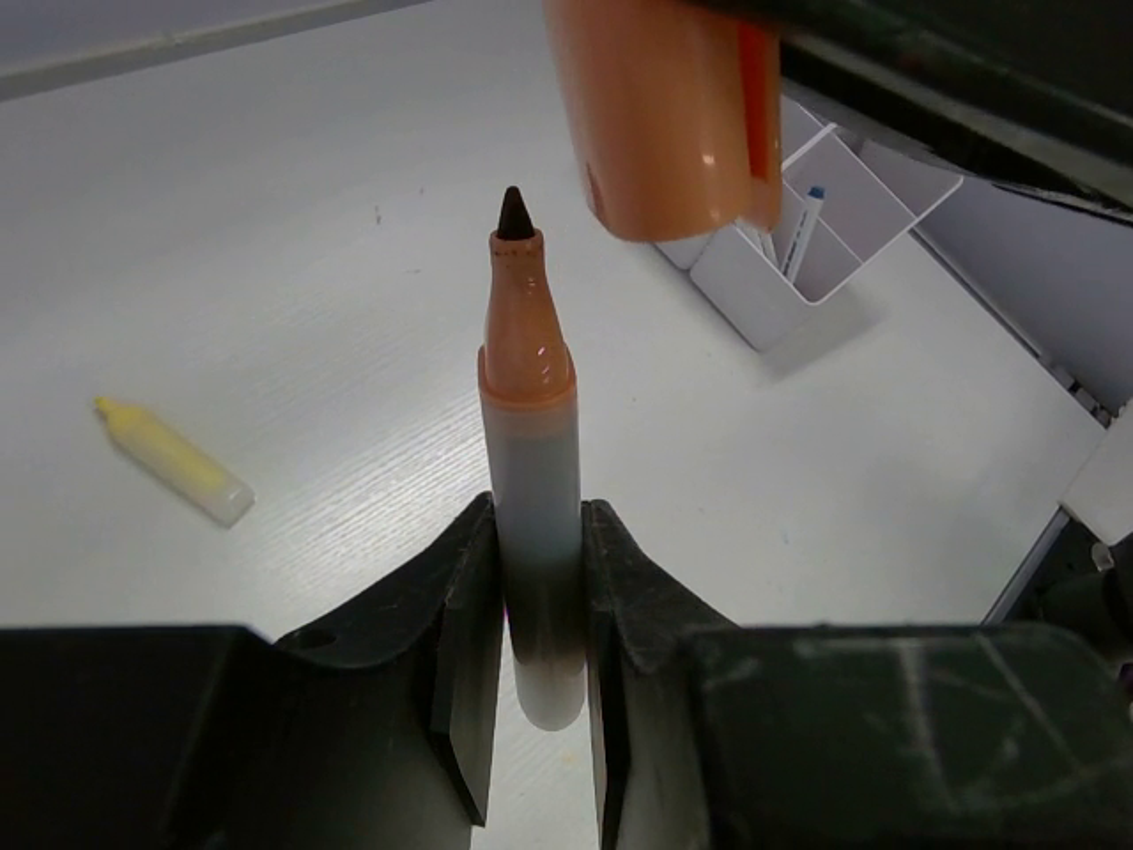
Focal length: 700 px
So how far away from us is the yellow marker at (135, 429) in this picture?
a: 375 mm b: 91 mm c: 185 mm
a
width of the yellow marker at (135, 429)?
24 mm
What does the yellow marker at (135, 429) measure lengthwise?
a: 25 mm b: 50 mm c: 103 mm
c
